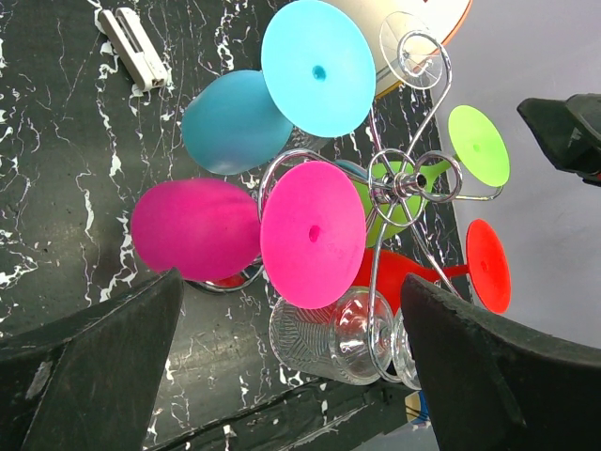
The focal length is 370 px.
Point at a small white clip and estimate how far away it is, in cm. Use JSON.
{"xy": [124, 30], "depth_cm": 46.2}
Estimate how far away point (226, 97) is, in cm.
26.8
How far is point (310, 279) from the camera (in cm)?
18.6
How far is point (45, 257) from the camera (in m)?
0.401
